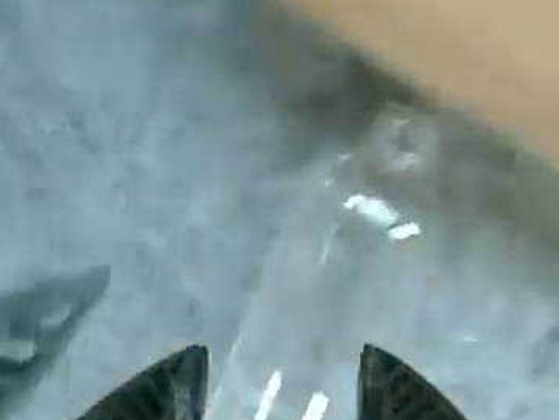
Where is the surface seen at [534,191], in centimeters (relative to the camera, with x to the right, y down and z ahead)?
(7.3, -0.5, 20.3)

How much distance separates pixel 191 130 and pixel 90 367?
80mm

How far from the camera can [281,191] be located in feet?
0.674

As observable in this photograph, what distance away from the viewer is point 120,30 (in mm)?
199

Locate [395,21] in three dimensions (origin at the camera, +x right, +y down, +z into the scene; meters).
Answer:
(0.031, -0.051, 0.195)

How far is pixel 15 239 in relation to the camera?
211 mm

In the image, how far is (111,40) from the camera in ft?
0.654

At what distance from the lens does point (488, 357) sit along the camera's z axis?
0.212 m

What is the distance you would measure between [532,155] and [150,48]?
0.111 metres

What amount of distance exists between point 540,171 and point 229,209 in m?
0.089

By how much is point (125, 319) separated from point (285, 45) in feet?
0.307

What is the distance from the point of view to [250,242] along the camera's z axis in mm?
208

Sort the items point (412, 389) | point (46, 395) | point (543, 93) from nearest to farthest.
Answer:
point (412, 389) → point (543, 93) → point (46, 395)

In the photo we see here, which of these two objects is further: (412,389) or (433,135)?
(433,135)

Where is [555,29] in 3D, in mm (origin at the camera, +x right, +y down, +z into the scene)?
(74, -49, 194)

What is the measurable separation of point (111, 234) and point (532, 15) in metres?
0.133

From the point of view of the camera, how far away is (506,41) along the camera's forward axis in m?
0.195

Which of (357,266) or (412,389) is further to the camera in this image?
(357,266)

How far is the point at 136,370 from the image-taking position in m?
0.217

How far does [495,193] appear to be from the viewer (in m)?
0.204

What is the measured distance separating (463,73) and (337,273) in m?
0.067

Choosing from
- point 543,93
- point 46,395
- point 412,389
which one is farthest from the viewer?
point 46,395

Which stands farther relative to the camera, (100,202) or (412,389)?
(100,202)
